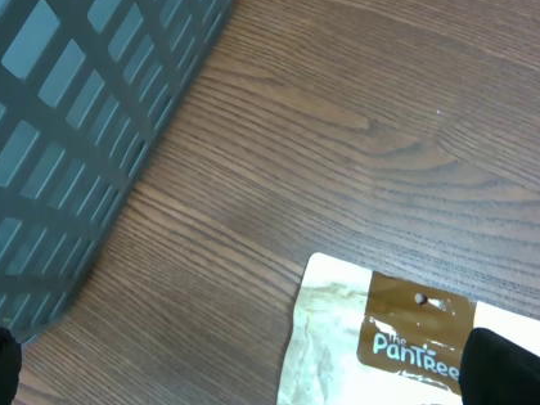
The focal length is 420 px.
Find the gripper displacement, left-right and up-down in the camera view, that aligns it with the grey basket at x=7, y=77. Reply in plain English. Aiming the tool tip at the grey basket at x=7, y=77 without moving forward requires 7.5cm left and 5.0cm up.
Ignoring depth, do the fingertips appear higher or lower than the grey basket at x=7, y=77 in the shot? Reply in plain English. In the shot, the fingertips appear lower than the grey basket at x=7, y=77.
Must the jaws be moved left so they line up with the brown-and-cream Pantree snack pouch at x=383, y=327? no
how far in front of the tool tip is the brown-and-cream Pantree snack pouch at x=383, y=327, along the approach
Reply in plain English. Along the gripper's pointing direction, the brown-and-cream Pantree snack pouch at x=383, y=327 lies ahead of the fingertips by 13.3cm.
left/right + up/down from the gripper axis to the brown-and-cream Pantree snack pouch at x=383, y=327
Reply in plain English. The in-plane displacement from the gripper axis to the brown-and-cream Pantree snack pouch at x=383, y=327 amounts to 9.6cm right and 11.4cm down.
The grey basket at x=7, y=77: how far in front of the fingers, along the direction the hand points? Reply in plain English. The approach-axis offset between the TCP and the grey basket at x=7, y=77 is 7.3cm.
